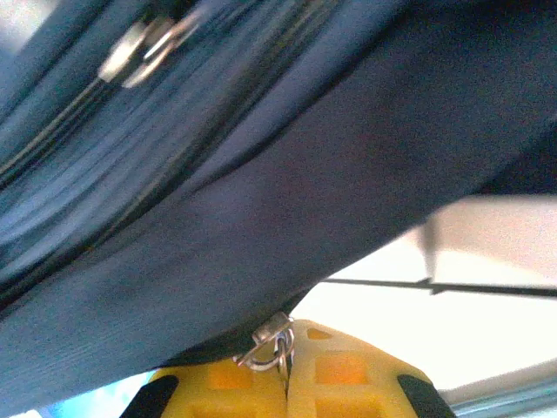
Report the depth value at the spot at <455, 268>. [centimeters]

The camera is 12 cm from the spot at <455, 268>.

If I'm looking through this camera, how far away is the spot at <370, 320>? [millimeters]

Roughly 130 mm from the viewpoint.

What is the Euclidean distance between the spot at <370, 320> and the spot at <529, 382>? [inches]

Estimated: 2 in.

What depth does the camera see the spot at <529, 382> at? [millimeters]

I'd say 105 mm.

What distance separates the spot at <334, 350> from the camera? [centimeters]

Its depth is about 7 cm.

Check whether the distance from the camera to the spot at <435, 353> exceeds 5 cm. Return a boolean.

true

